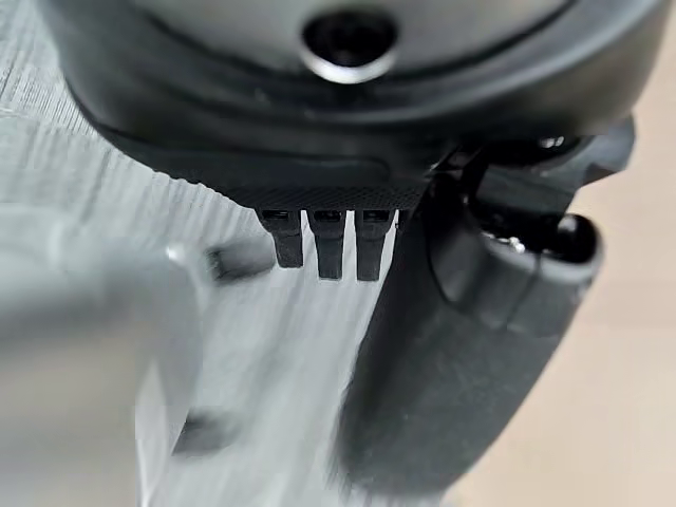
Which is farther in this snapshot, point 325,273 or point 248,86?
point 325,273

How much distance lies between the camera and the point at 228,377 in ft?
1.848

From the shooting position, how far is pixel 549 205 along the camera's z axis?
5.7cm

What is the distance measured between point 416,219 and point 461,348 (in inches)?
1.05

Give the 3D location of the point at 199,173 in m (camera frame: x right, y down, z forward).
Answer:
(-0.032, -0.019, 0.066)

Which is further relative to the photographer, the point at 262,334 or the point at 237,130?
the point at 262,334

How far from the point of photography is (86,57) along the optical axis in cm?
4.7

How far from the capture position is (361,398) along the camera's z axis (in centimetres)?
8.2

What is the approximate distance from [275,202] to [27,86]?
0.656m

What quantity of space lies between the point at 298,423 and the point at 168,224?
0.425 m

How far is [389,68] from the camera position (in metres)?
0.047

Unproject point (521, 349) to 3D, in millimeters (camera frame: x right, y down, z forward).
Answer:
(31, 15, 59)

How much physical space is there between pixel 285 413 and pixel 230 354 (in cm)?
15.7

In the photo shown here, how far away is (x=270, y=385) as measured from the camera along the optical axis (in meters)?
0.591

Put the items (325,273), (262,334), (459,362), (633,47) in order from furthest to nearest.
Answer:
(262,334) → (325,273) → (459,362) → (633,47)

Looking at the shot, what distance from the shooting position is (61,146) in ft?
1.582

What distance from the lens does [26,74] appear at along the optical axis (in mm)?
466

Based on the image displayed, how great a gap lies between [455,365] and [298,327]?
56.2 centimetres

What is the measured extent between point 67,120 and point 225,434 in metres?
0.568

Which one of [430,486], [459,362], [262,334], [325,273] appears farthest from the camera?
[262,334]

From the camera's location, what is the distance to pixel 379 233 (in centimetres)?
12.9

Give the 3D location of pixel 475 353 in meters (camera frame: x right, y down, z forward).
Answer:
(0.024, 0.017, 0.061)

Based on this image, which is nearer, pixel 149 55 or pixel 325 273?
pixel 149 55
